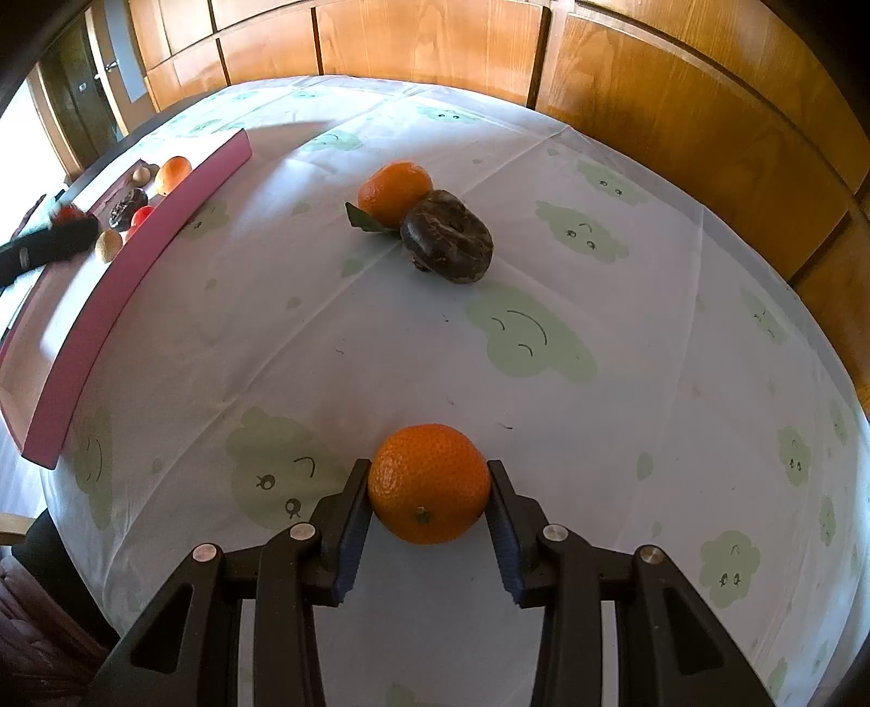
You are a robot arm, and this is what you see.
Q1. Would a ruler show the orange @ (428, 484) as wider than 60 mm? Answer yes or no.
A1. no

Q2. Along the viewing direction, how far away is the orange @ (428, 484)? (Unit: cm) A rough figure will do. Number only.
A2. 9

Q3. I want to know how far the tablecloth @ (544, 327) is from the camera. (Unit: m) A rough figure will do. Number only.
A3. 0.15

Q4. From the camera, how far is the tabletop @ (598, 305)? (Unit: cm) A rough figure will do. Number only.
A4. 16

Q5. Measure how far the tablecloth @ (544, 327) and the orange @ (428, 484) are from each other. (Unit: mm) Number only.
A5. 101

